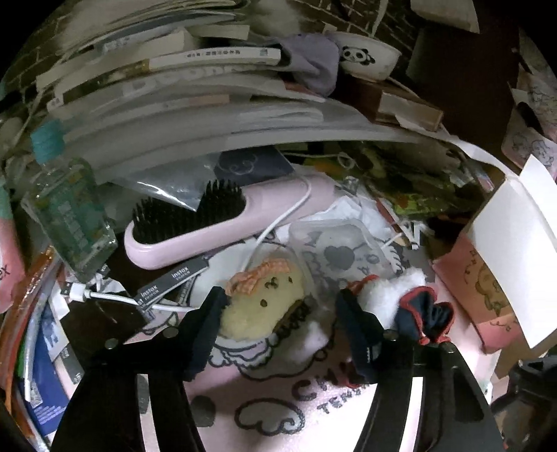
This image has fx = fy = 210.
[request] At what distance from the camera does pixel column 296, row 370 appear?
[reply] 0.113 m.
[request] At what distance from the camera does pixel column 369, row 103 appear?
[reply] 0.206 m.
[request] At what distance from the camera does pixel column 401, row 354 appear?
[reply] 0.060 m.
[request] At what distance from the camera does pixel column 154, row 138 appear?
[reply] 0.125 m.
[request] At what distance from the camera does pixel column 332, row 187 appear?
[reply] 0.209 m.
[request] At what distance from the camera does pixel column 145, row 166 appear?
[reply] 0.123 m.
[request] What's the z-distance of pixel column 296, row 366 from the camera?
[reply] 0.115 m.
